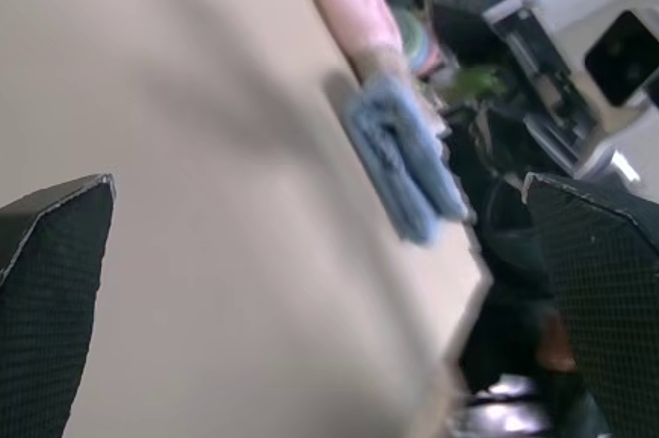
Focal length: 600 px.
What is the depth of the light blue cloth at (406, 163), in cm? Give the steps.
Physical span ≈ 14.2 cm
Edges: (365, 82), (438, 226)
Span in pixels = √((438 − 365)² + (226 − 82)²) = 161 px
Distance from the camera = focal length × physical span / span in pixels = 600 × 14.2 / 161 = 52.9 cm
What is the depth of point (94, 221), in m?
0.097
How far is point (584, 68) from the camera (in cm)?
30.2
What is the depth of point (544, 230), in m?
0.095
